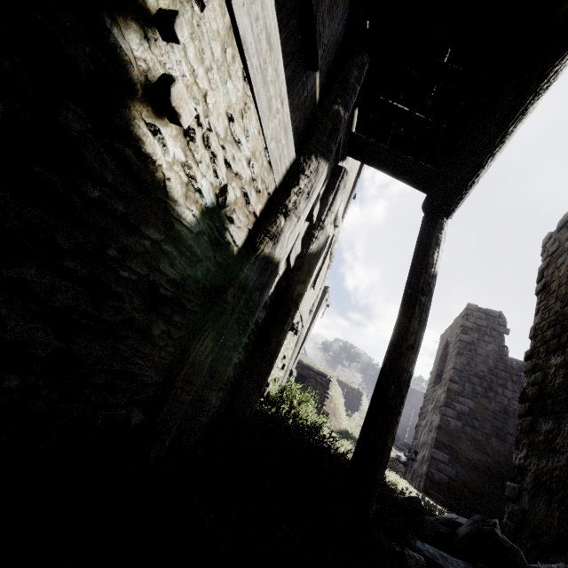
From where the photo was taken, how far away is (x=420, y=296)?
4320mm

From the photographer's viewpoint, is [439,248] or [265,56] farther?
[439,248]

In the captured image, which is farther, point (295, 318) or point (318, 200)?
point (295, 318)

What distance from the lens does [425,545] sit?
3643mm

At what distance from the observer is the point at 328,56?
3.04 m

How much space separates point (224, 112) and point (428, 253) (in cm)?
395

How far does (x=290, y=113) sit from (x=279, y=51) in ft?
1.84

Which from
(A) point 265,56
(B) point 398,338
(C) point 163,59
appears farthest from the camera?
(B) point 398,338

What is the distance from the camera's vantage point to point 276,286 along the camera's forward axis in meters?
4.34

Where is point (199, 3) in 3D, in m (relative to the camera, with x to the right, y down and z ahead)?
(-0.38, -1.26, 1.27)

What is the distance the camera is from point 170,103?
1.28 m

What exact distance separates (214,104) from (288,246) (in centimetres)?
145

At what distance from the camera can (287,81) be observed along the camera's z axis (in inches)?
90.2

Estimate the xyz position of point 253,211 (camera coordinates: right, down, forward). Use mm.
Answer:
(-272, -643, 2525)

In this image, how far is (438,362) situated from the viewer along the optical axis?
19094 millimetres

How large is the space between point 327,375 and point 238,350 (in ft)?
57.5

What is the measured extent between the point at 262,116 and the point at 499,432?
1766 cm

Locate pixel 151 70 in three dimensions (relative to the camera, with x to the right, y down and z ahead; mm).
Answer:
(-575, -926, 1231)

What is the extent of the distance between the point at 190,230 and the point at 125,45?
0.94 m

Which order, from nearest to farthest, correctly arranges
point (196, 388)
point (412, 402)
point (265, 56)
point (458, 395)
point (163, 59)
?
1. point (163, 59)
2. point (265, 56)
3. point (196, 388)
4. point (458, 395)
5. point (412, 402)

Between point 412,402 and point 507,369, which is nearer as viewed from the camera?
point 507,369

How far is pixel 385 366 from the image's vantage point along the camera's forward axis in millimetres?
4121

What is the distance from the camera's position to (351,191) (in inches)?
331
